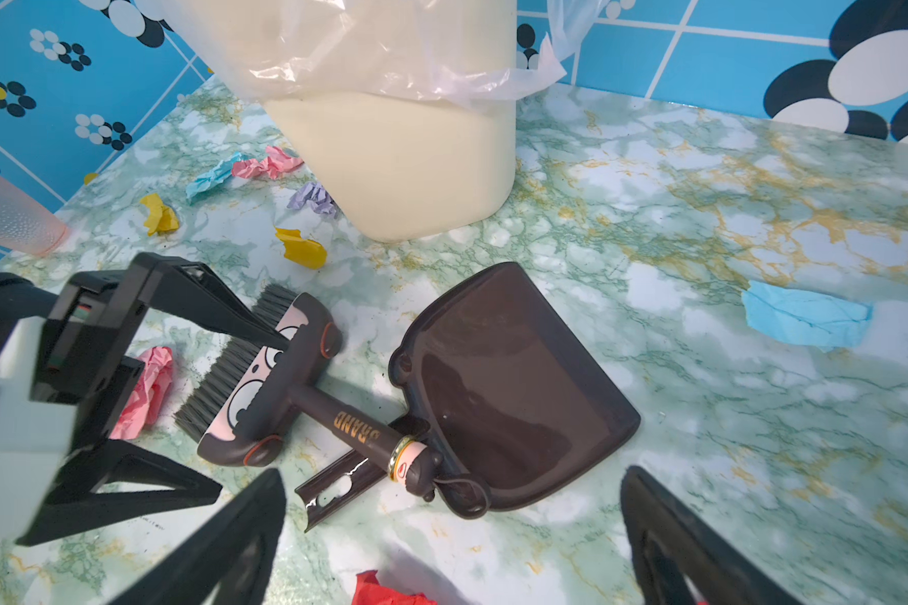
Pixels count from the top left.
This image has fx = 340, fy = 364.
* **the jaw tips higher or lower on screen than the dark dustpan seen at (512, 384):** Lower
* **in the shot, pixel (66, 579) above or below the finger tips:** Below
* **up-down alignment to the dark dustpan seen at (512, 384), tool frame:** Down by 3.9 inches
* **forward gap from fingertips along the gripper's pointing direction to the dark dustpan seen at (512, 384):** 5.9 inches
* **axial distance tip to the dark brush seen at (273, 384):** 6.7 inches
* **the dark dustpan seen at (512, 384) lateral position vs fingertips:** Right by 2.0 inches
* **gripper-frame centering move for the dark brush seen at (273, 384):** Left by 5.9 inches and down by 4.5 inches
